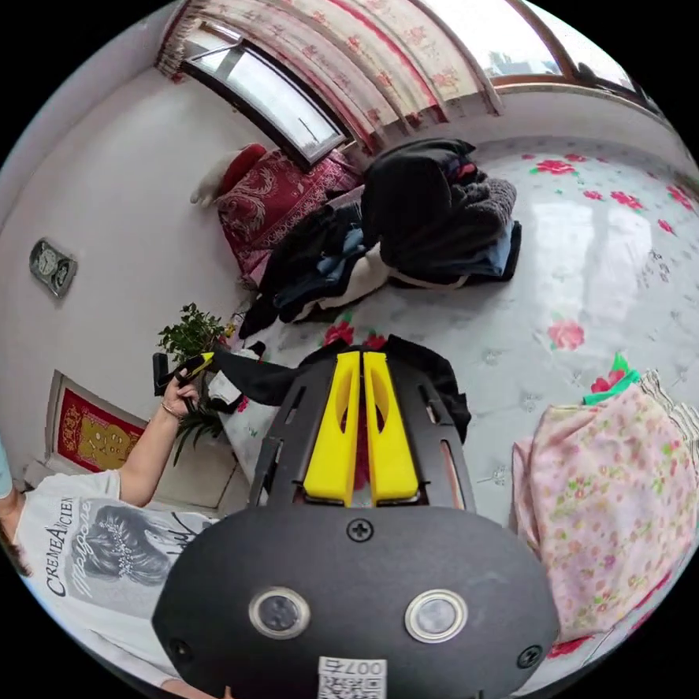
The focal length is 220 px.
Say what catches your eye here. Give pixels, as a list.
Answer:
- pink floral garment (611, 493)

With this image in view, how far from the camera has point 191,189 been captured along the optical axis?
1.181 metres

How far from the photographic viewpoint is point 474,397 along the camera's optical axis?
0.394 metres

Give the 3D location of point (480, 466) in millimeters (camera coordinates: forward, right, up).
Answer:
(320, 233, -205)

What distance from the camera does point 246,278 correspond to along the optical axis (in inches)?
55.34

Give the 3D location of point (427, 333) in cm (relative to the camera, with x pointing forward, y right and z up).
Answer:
(55.0, 20.0, 4.2)

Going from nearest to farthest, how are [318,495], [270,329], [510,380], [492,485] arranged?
[318,495], [492,485], [510,380], [270,329]

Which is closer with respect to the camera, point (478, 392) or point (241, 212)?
point (478, 392)

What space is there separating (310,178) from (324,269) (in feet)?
3.795

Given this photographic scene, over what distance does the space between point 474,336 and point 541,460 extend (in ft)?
0.986

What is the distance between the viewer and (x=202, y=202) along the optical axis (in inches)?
47.79

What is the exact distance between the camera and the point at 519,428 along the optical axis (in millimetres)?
311

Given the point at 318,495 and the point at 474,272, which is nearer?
the point at 318,495

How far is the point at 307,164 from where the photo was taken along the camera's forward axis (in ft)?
4.109

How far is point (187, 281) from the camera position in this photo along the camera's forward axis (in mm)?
1409

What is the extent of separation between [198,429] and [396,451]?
6.874 ft

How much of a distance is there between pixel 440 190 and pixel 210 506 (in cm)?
331.0

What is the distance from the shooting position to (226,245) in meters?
1.525
